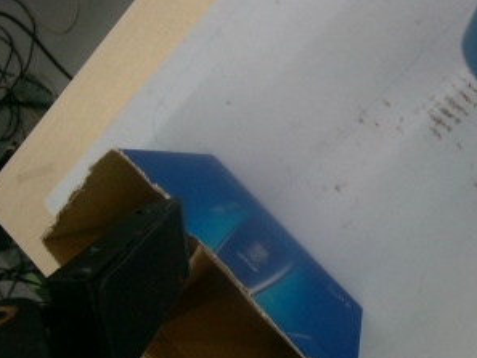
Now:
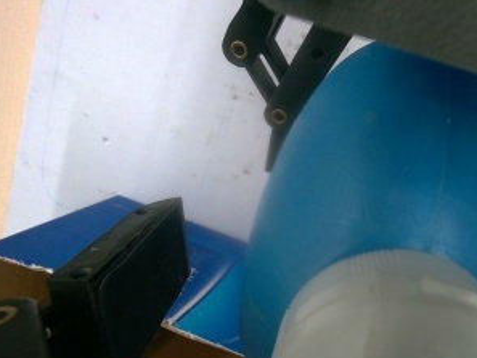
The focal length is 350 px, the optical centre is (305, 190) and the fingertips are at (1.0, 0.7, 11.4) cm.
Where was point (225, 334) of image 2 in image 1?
[291, 328]
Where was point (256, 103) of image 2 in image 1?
[377, 134]
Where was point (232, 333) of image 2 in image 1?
[296, 329]
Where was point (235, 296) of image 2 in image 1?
[299, 296]
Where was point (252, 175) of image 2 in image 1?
[341, 194]
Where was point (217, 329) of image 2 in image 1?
[284, 320]
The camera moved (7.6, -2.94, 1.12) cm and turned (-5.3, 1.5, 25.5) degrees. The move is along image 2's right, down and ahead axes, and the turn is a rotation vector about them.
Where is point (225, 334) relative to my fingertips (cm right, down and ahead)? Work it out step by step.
In image 1: (291, 328)
Lens distortion: small
Without the rotation = (291, 328) rotated by (5.3, -1.5, -25.5) degrees = (335, 288)
Shift in x = 335 - 225 = 110 px
Pixels from centre = 335 - 305 = 30 px
Depth = (focal length * move right - pixels from centre * move ahead) / shift = (350 * 7.6 - 30 * 1.12) / 110 = (2660 - 33.6) / 110 = 2626.4 / 110 = 23.9 cm
Right of the camera: about -5.5 cm
Down from the camera: about 10.0 cm
From the fingertips = (right, down, depth) - fingertips = (-5.5, 10.0, 23.9) - (1.0, 0.7, 11.4) = (-6.5, 9.3, 12.5) cm
Is that point where the fingertips would close? no
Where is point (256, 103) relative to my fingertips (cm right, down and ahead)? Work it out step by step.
In image 1: (377, 134)
Lens distortion: small
Without the rotation = (377, 134) rotated by (5.3, -1.5, -25.5) degrees = (331, 77)
Shift in x = 331 - 256 = 75 px
Pixels from centre = 331 - 305 = 26 px
Depth = (focal length * move right - pixels from centre * move ahead) / shift = (350 * 7.6 - 26 * 1.12) / 75 = (2660 - 29.12) / 75 = 2630.88 / 75 = 35.1 cm
Right of the camera = (x - centre x) * depth / focal length = (256 - 305) * 35.1 / 350 = -4.9 cm
Down from the camera = (y - centre y) * depth / focal length = (103 - 190) * 35.1 / 350 = -8.7 cm
From the fingertips = (right, down, depth) - fingertips = (-4.9, -8.7, 35.1) - (1.0, 0.7, 11.4) = (-5.9, -9.4, 23.7) cm
Is that point where the fingertips would close? no
